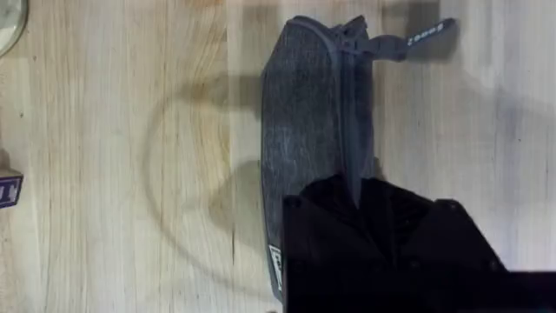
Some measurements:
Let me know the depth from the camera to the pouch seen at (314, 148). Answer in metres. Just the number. 0.197
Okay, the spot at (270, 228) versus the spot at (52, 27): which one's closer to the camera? spot at (270, 228)
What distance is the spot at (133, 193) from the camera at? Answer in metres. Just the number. 0.289
